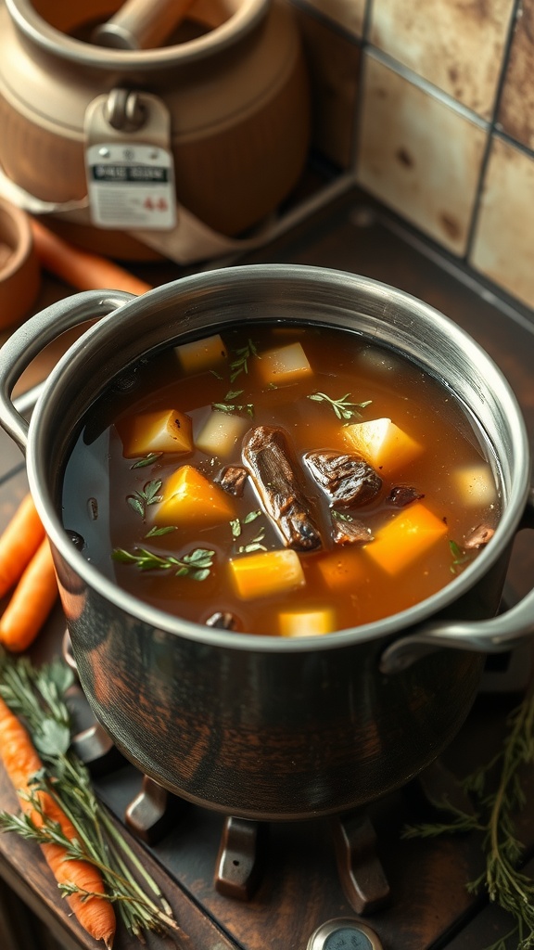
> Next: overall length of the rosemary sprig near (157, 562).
5.1 cm
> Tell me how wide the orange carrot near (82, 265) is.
2.8 cm
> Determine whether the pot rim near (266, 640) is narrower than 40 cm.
yes
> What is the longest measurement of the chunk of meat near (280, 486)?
7.0 cm
